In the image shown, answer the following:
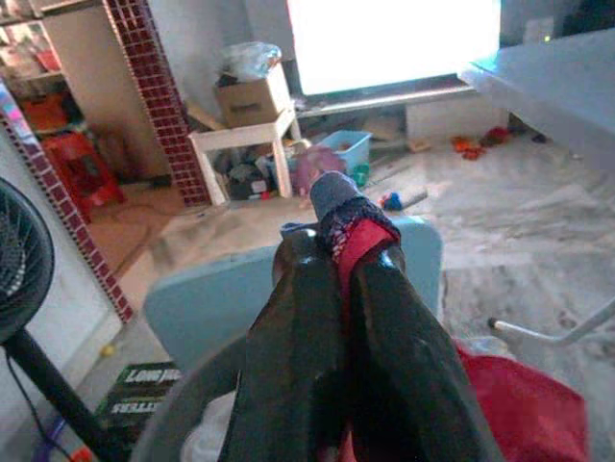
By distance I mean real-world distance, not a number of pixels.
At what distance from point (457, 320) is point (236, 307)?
2.648 feet

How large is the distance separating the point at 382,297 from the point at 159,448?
0.34m

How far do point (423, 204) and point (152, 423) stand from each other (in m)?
1.43

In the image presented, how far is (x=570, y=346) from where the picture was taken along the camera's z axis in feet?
3.08

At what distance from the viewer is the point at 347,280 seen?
0.238 feet

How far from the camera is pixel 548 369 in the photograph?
2.954ft

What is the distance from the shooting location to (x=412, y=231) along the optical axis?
1.409 feet

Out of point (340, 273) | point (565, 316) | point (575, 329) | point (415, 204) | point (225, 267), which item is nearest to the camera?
point (340, 273)

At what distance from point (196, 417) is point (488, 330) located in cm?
88.0

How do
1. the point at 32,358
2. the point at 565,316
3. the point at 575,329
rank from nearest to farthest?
the point at 32,358 → the point at 575,329 → the point at 565,316

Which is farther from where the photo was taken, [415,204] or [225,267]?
[415,204]

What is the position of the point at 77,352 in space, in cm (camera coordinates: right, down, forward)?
(-67.8, 34.9, 112.4)

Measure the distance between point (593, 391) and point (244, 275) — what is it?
0.86m

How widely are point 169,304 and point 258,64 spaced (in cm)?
158.1

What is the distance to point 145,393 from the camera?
0.88 meters

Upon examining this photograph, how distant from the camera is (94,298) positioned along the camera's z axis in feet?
3.93

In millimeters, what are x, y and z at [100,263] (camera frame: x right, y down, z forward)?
(-661, 96, 1218)

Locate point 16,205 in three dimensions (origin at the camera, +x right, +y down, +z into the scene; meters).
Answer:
(-0.354, -0.033, 0.464)

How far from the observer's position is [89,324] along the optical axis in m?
1.18

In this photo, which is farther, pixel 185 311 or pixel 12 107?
pixel 12 107

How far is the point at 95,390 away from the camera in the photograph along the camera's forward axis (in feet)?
3.59

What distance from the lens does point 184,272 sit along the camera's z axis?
434 millimetres

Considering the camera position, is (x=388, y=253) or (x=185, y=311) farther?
(x=185, y=311)
